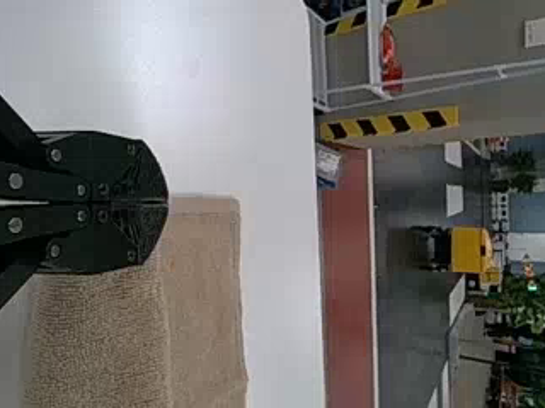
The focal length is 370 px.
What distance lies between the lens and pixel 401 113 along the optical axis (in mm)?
1987

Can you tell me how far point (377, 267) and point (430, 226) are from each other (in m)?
1.710

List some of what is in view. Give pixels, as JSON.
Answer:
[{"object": "cloth", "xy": [101, 339]}]

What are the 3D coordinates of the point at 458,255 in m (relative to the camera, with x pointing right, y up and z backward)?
(2.233, -0.623, -4.290)

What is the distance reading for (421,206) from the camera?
461.7 centimetres

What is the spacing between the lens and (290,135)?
504mm

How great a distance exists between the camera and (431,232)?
450.7 centimetres

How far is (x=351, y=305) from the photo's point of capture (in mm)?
2715

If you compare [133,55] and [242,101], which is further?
[242,101]

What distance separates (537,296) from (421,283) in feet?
15.631

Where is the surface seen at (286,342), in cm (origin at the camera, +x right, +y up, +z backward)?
(2.0, -18.5, -49.1)

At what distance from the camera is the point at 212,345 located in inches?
14.22

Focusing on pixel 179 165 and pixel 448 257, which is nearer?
pixel 179 165

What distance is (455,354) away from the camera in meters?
5.891

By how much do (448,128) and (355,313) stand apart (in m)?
1.521

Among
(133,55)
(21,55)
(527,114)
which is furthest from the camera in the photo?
(527,114)

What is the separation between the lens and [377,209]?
10.584ft

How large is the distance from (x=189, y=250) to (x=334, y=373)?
2.434 m
